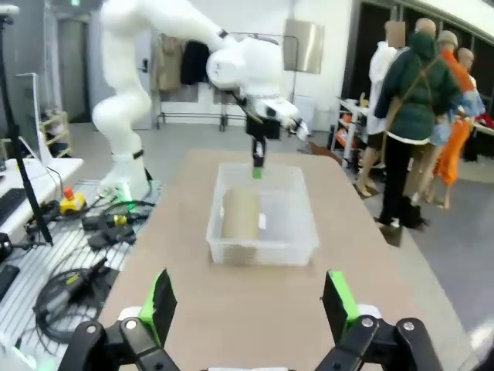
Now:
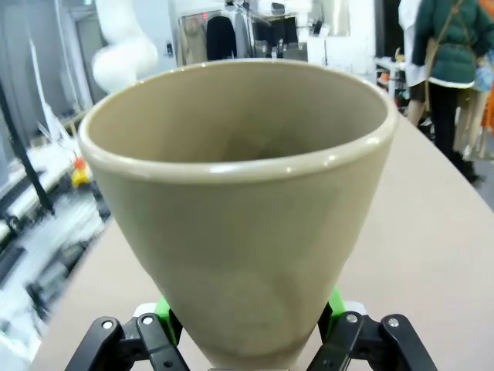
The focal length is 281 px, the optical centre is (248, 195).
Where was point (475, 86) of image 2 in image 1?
[430, 141]
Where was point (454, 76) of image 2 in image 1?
[411, 133]
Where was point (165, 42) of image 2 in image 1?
[142, 59]
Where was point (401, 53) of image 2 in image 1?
[366, 99]
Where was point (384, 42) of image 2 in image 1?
[351, 82]
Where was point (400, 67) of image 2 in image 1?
[363, 112]
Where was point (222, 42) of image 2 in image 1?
[196, 66]
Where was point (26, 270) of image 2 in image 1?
[25, 292]
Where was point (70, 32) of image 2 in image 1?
[52, 32]
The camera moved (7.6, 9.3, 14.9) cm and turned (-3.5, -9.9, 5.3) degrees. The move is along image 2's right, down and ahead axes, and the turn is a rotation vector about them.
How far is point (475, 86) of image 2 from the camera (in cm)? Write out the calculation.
Match in image 1: (430, 141)
Lens distortion: too large to triangulate
Depth ≈ 135.3 cm
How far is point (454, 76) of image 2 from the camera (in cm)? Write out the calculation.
Match in image 1: (411, 133)
Lens distortion: too large to triangulate
Depth ≈ 122.4 cm
